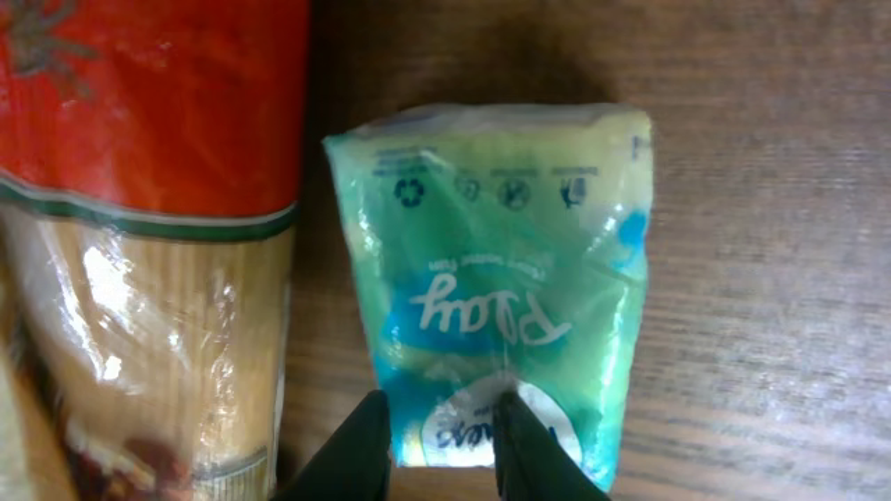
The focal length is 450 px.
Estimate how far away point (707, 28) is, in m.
0.077
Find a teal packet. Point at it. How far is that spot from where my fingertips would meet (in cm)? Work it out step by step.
Where the fingertips would meet: pixel (440, 414), depth ≈ 9.5 cm
Teal packet: pixel (496, 194), depth ≈ 7.2 cm
Forward = object depth - fingertip depth = 7.2 - 9.5 = -2.3 cm
Right of the fingertips ≈ 0.9 cm
Down from the fingertips ≈ -4.4 cm
Straight-line distance = √(forward² + right² + down²) = √((-2.3)² + 0.9² + (-4.4)²) = 5.0 cm
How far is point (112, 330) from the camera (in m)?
0.098
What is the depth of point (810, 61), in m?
0.075
